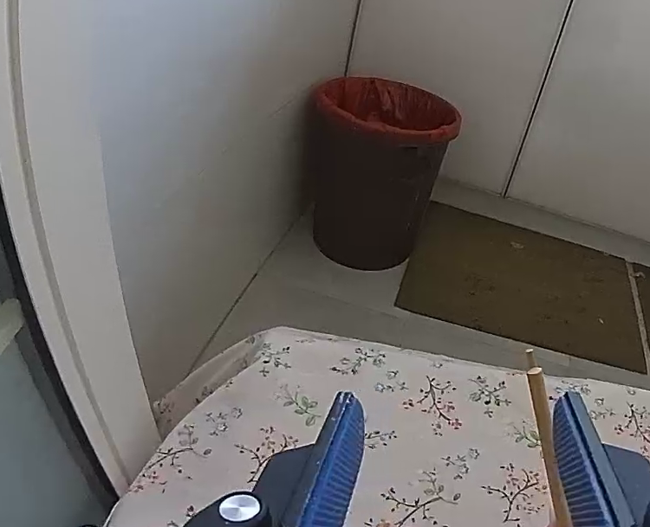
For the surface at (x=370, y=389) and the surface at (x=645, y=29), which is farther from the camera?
the surface at (x=645, y=29)

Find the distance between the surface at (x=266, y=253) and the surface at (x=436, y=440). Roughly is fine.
about 63 cm

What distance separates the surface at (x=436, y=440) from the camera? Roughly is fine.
about 43 cm

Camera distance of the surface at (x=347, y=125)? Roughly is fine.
about 83 cm

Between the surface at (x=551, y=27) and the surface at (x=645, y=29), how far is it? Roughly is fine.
about 18 cm

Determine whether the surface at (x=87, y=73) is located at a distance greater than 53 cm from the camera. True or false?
false

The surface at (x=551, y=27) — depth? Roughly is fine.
about 88 cm

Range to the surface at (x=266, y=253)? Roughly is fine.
about 100 cm

